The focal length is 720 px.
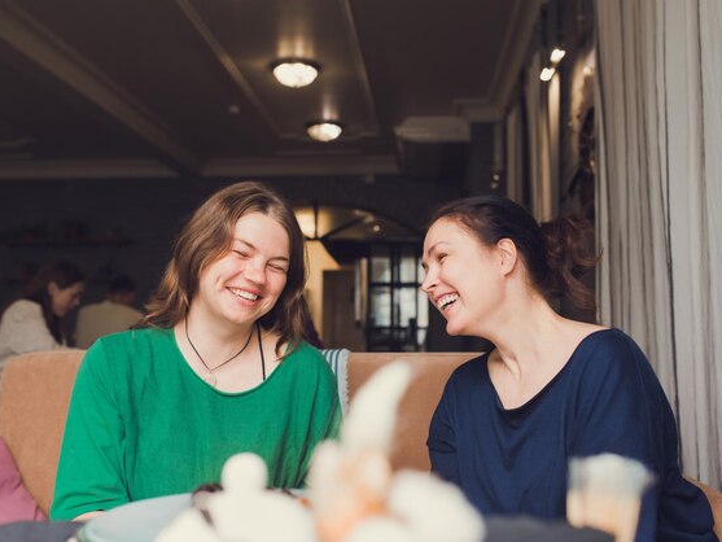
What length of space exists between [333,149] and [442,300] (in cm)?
649

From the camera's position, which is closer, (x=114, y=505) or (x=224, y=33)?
(x=114, y=505)

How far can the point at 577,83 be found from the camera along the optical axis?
135 inches

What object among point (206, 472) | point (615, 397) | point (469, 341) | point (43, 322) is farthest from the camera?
point (469, 341)

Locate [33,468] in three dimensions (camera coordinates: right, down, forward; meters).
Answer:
(-0.94, 0.56, 2.04)

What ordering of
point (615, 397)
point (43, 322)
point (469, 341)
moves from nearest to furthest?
point (615, 397) → point (43, 322) → point (469, 341)

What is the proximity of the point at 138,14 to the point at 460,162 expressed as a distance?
4.01m

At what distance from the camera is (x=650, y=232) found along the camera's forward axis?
2.01 m

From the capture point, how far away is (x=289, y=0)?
426cm

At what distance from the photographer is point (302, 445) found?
5.44ft

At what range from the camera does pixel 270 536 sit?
0.31 meters

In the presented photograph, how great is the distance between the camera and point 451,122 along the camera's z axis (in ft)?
21.7

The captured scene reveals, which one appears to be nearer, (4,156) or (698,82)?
(698,82)

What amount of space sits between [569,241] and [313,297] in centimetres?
899

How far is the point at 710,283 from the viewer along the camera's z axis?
61.6 inches

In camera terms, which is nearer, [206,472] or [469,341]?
[206,472]

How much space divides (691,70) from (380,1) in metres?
2.96

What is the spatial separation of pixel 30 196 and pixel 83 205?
644mm

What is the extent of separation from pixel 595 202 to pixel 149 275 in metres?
6.59

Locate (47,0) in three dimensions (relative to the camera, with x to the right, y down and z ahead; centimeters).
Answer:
(-187, -161, 425)

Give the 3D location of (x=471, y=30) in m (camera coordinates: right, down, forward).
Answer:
(0.73, -1.59, 4.75)

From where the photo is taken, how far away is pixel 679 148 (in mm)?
1750

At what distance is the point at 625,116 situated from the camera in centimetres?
229
